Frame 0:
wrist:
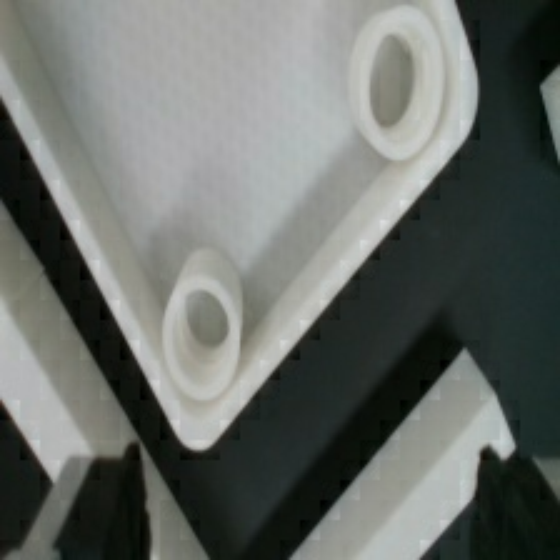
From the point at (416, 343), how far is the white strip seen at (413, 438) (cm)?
2.8 cm.
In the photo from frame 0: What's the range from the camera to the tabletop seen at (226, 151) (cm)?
18.4 cm.
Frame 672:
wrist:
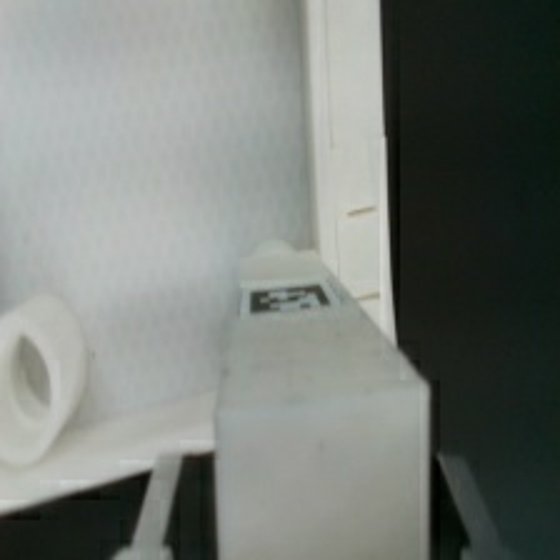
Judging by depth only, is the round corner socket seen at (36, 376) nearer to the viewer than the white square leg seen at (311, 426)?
Nope.
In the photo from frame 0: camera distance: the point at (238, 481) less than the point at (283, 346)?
Nope.
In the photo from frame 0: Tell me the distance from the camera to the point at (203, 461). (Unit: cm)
21.3 cm.
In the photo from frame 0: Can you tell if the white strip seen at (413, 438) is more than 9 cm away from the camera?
Yep.
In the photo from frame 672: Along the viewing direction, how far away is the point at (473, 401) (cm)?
19.3 cm.
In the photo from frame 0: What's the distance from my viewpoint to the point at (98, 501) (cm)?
7.2 cm.
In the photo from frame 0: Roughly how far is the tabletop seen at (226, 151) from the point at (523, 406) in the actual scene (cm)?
17.7 cm.
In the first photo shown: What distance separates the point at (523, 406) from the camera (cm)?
21.6 cm.
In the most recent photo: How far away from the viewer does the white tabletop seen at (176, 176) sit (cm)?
17.4 cm.
